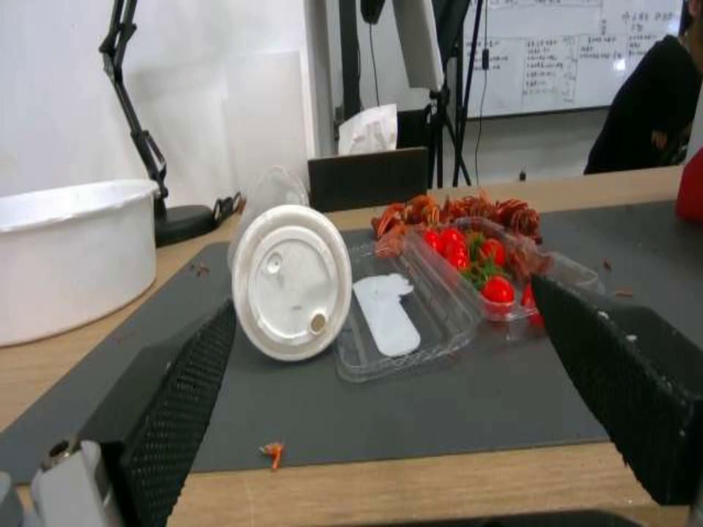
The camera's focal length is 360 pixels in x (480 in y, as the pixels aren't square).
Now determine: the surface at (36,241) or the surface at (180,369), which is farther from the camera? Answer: The surface at (36,241) is the farther one.
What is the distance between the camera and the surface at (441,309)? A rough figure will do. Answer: 12 inches or so.
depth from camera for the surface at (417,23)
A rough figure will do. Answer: It's about 48 inches away.
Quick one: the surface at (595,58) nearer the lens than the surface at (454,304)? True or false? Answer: false
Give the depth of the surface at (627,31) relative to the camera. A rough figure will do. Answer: The depth is 90 inches.
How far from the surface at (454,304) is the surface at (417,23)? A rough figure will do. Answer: roughly 45 inches
